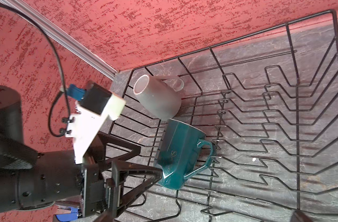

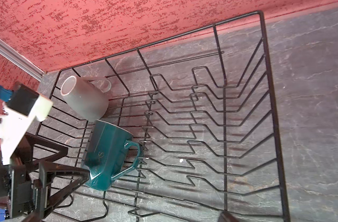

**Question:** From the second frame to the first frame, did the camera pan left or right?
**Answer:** left

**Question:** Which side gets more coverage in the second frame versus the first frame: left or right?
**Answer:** right

